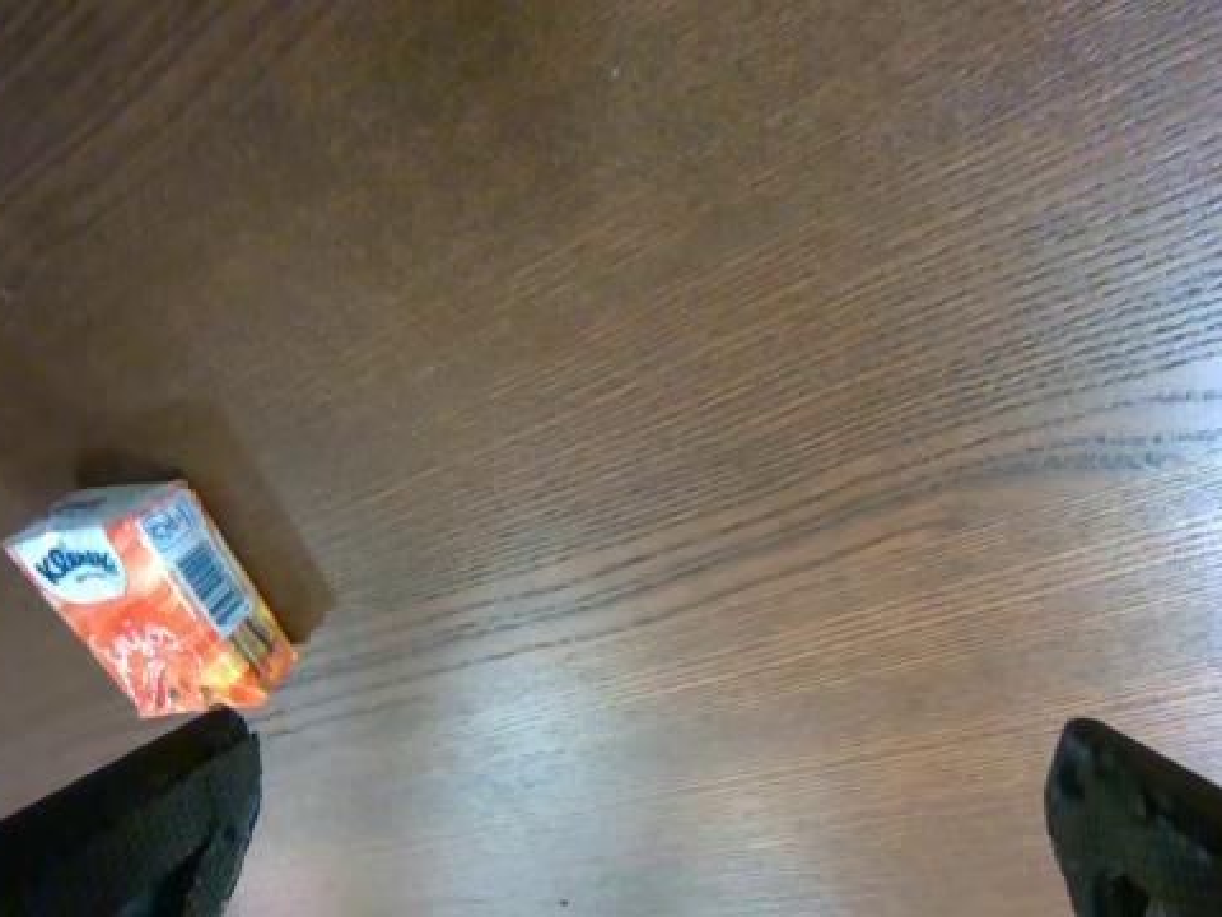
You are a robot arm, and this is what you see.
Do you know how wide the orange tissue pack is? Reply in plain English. Around 0.054 m across.
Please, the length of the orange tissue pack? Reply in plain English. About 0.083 m, I think.
